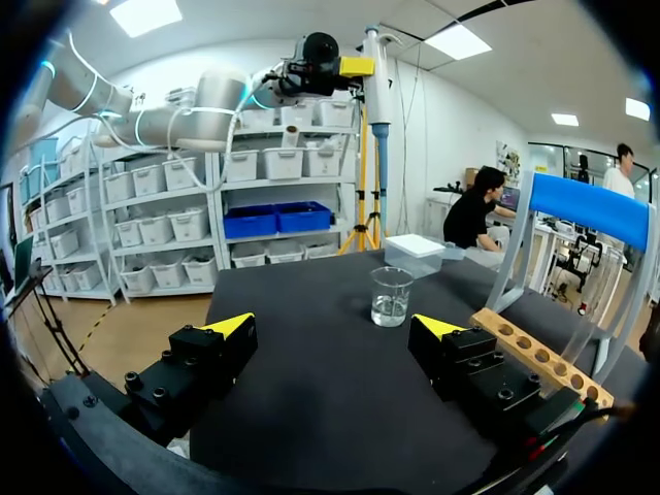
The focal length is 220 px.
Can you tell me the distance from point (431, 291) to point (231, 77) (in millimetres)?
581

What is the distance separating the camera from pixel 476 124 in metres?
2.713

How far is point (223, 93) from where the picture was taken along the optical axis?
287mm

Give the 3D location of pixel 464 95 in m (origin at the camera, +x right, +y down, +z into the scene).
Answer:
(2.130, -2.380, 2.486)

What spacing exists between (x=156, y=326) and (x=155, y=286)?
46.3cm

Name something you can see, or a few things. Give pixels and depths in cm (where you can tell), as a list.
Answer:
- pipette [377, 92]: 20.3 cm
- beaker [393, 297]

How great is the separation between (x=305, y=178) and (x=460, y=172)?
8.249ft

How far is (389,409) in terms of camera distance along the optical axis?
0.179 meters

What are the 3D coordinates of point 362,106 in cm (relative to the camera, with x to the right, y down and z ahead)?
(22.4, -106.6, 148.7)

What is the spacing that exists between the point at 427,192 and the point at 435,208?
1.196 feet

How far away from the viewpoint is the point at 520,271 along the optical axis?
1.138ft

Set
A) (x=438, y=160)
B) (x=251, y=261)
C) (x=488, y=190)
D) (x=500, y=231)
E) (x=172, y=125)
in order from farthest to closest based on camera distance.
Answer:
1. (x=438, y=160)
2. (x=251, y=261)
3. (x=500, y=231)
4. (x=488, y=190)
5. (x=172, y=125)

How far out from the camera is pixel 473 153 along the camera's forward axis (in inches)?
111.39

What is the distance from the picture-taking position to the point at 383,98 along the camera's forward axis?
0.206 metres

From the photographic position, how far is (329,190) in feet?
7.412

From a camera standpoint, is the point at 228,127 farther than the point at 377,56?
Yes

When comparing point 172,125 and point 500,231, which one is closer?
point 172,125

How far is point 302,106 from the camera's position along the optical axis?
1.481 m
